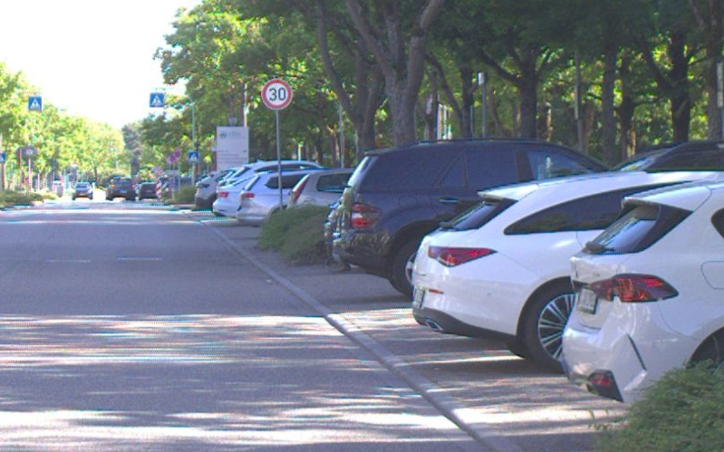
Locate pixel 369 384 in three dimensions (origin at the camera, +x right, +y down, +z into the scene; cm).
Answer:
(5, 115, 2280)

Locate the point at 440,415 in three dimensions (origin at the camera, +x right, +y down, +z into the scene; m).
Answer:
(0.51, 1.21, 20.06)

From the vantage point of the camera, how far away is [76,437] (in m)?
18.0

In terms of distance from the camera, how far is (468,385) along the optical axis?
869 inches

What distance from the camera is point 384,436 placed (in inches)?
725

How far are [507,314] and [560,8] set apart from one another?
36.6 m

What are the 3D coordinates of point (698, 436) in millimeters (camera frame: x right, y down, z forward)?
(1517, 945, 14171)

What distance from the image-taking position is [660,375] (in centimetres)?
1627

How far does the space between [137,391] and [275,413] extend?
196 centimetres

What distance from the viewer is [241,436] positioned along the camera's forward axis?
1825 centimetres

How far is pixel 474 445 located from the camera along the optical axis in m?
18.0

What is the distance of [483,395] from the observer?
840 inches

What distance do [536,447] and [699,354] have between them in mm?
1821

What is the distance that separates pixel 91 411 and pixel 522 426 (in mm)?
2849

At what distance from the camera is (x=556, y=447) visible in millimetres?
17659

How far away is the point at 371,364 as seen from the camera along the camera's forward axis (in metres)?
25.1
